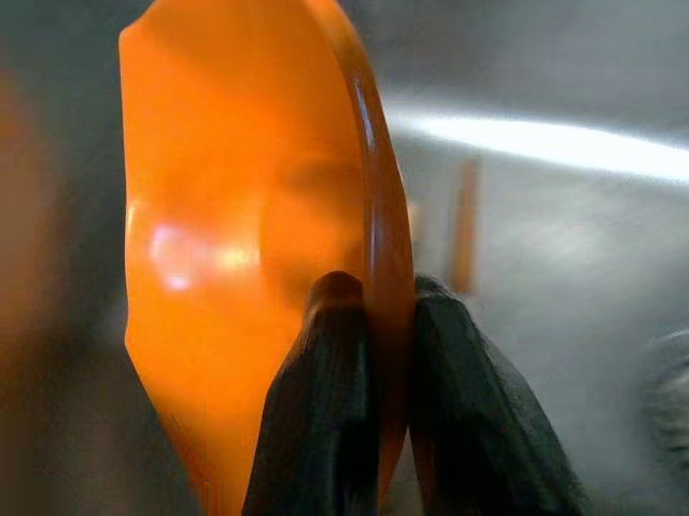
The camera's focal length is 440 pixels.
The photo places the spot at pixel 381,126 at a depth of 2.8 inches.
Checking the spot at pixel 581,321 against the spot at pixel 395,439, the one with less depth is the spot at pixel 395,439.
The camera's distance to the spot at pixel 638,397 comes out to 9.1 inches.
The spot at pixel 596,368 is more remote from the camera than the spot at pixel 273,407 by 7.0 inches.
In this image, the depth of the spot at pixel 417,113 is roughly 12.2 inches.
A straight line from the spot at pixel 381,126 to the spot at pixel 273,407 would be 1.9 inches long.
